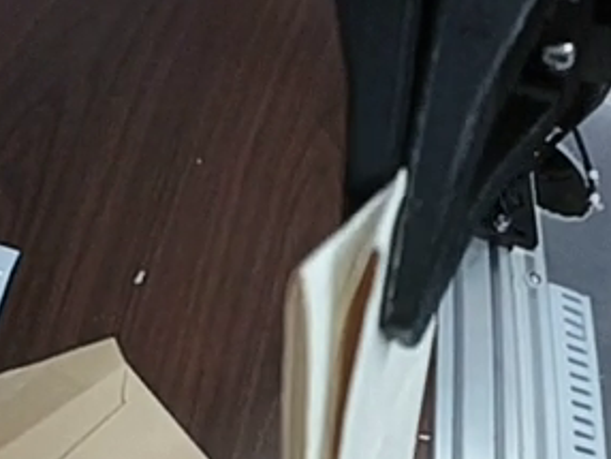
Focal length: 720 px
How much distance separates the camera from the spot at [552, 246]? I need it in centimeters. 52.8 centimeters.
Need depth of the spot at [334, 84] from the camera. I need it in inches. 22.0 inches.
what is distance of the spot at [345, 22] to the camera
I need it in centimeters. 10.0 centimeters.
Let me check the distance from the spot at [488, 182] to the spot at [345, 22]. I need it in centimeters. 3.8 centimeters.
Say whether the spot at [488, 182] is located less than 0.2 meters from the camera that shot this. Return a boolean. True
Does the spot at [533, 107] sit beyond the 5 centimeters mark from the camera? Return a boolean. True
